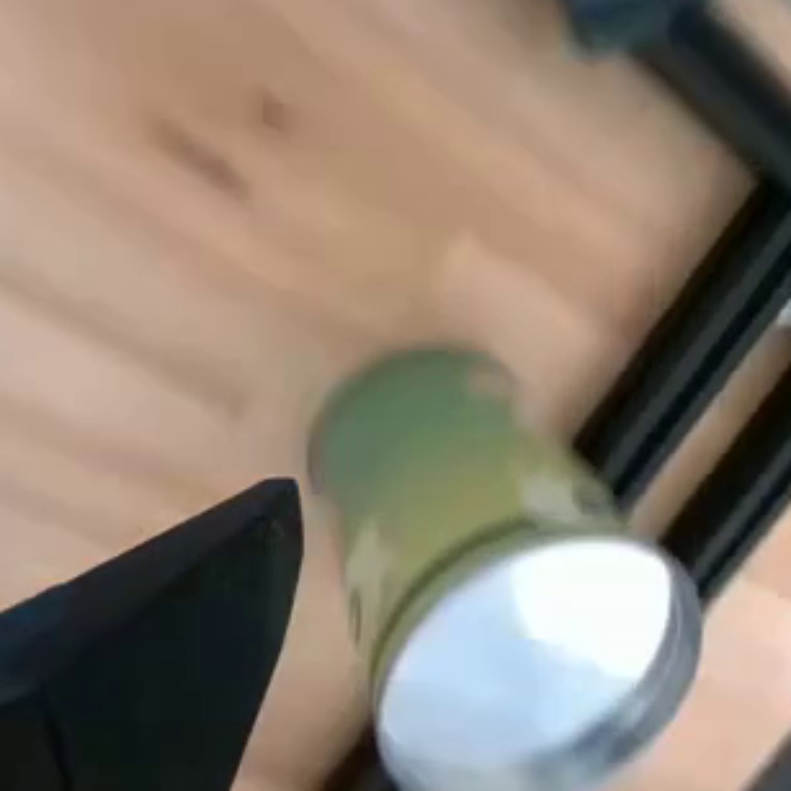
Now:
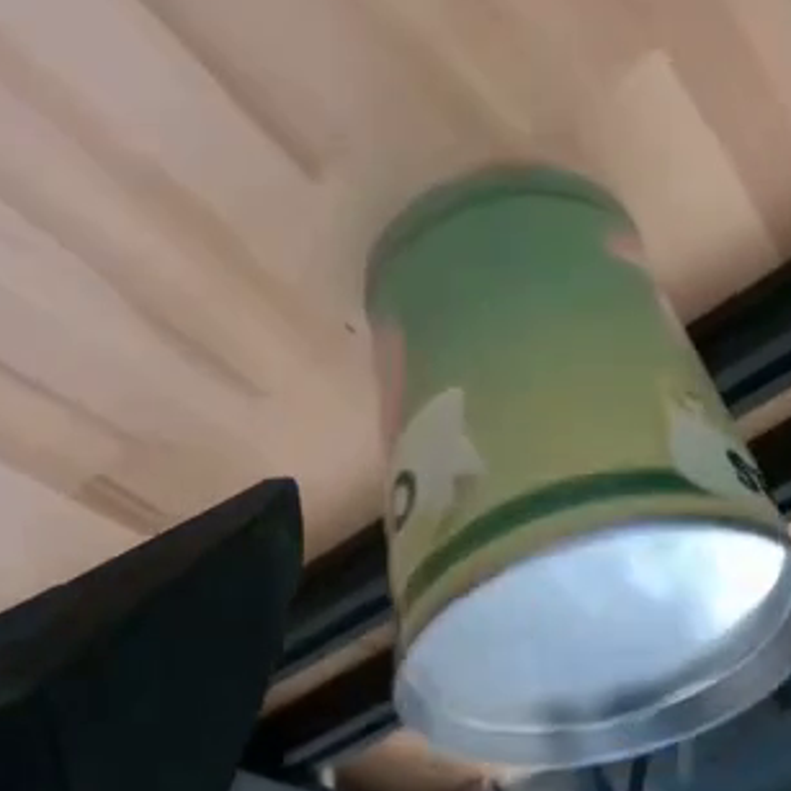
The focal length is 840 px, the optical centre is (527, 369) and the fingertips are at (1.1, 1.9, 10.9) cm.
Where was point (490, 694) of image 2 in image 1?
[473, 749]
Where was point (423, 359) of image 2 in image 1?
[353, 505]
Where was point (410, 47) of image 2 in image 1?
[272, 295]
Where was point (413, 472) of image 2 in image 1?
[358, 589]
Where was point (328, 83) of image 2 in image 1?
[228, 340]
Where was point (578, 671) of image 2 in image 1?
[538, 705]
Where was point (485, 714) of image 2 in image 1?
[475, 763]
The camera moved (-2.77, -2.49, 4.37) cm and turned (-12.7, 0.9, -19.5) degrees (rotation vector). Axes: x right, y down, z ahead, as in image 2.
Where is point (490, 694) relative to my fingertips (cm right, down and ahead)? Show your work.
Match in image 1: (473, 749)
Lens distortion: small
Corrected for the turn = (473, 749) rotated by (12.7, -0.9, 19.5) degrees = (378, 507)
Parallax in y = 507 - 694 = -187 px
Pixels from centre = 507 - 369 = 138 px
Depth = (focal length * move down - pixels from centre * move ahead) / parallax = (840 * (-2.49) - 138 * 4.37) / (-187) = (-2091.6 - 603.06) / (-187) = -2694.66 / (-187) = 14.4 cm
Right of the camera = (x - centre x) * depth / focal length = (490 - 527) * 14.4 / 840 = -0.6 cm
Down from the camera = (y - centre y) * depth / focal length = (694 - 369) * 14.4 / 840 = 5.6 cm
From the fingertips = (right, down, depth) - fingertips = (-0.6, 5.6, 14.4) - (1.1, 1.9, 10.9) = (-1.7, 3.7, 3.5) cm
Between the fingers? no
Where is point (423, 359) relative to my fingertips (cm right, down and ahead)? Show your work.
Match in image 1: (353, 505)
Lens distortion: small
Corrected for the turn = (353, 505) rotated by (12.7, -0.9, 19.5) degrees = (336, 253)
Parallax in y = 253 - 359 = -106 px
Pixels from centre = 253 - 369 = -116 px
Depth = (focal length * move down - pixels from centre * move ahead) / parallax = (840 * (-2.49) - (-116) * 4.37) / (-106) = (-2091.6 - (-506.92)) / (-106) = -1584.68 / (-106) = 14.9 cm
Right of the camera = (x - centre x) * depth / focal length = (423 - 527) * 14.9 / 840 = -1.8 cm
Down from the camera = (y - centre y) * depth / focal length = (359 - 369) * 14.9 / 840 = -0.2 cm
From the fingertips = (right, down, depth) - fingertips = (-1.8, -0.2, 14.9) - (1.1, 1.9, 10.9) = (-2.9, -2.1, 4.0) cm
Between the fingers? no
